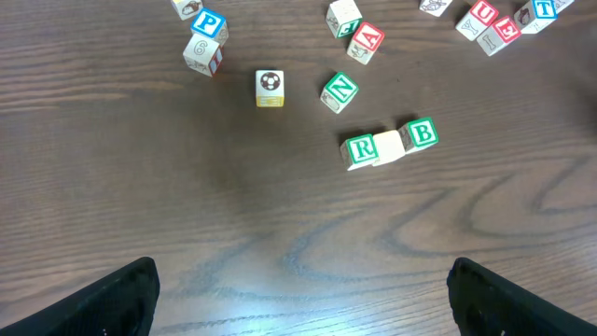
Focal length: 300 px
Is the ball block @ column 268, row 77 narrow enough to be grasped by fingers that can open only to 6 centimetres? -> yes
Would the white block @ column 201, row 54 turn out too wide for fingers spreading to 5.3 centimetres? -> no
The camera is staying still. Which way should the white block @ column 201, row 54 move so it's centred from side to side in the photo? -> right
